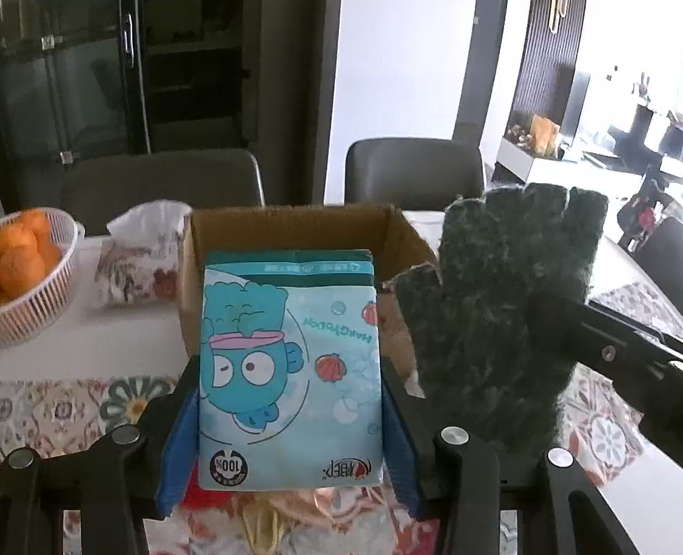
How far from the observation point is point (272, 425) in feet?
0.305

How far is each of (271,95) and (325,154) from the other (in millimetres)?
374

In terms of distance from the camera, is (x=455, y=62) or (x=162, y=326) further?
(x=455, y=62)

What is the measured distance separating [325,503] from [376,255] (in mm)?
293

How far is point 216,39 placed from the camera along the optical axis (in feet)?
8.486

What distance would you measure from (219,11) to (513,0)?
8.124 ft

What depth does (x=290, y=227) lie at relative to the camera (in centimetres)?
40.7

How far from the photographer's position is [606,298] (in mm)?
611

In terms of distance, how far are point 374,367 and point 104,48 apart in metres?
1.516

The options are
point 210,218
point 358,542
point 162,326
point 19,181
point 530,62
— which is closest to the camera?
point 358,542

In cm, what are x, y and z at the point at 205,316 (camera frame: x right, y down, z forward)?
(-3.9, 1.2, 10.2)

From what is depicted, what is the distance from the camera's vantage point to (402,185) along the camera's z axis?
76.1 centimetres

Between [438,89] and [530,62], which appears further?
[530,62]

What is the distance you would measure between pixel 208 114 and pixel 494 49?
250.7 centimetres

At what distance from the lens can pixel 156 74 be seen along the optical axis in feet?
8.170

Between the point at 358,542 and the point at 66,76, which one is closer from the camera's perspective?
the point at 358,542

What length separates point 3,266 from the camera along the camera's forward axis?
314mm

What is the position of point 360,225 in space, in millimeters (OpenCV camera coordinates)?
(23, -60, 431)

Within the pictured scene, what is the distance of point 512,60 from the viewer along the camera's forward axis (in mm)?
2311

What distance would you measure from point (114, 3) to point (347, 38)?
0.887 metres

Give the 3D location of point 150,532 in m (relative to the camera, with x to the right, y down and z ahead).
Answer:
(-0.163, 0.236, 0.248)

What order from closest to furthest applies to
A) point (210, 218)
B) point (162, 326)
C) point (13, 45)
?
1. point (210, 218)
2. point (162, 326)
3. point (13, 45)

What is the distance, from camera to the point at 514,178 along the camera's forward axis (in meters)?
2.604
